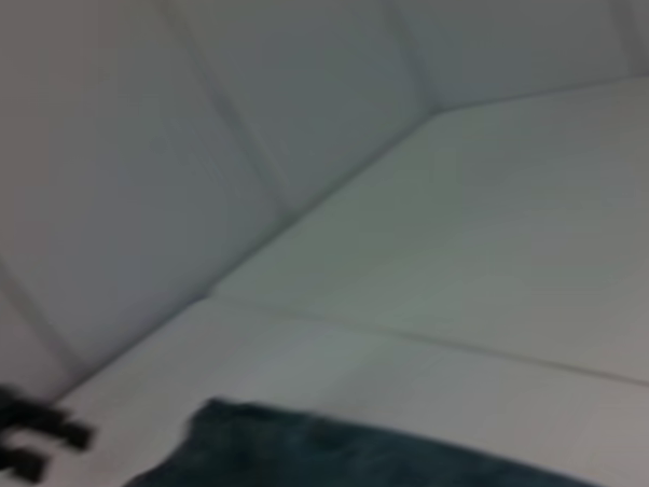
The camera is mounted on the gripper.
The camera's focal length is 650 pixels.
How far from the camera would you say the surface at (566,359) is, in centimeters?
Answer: About 46.7 cm
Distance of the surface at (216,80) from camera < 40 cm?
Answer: No
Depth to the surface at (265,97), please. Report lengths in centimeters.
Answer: About 101.3 cm
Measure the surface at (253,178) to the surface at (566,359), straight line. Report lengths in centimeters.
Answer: About 64.1 cm
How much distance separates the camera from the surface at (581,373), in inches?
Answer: About 17.6 in
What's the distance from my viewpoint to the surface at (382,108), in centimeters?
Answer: About 117.6 cm
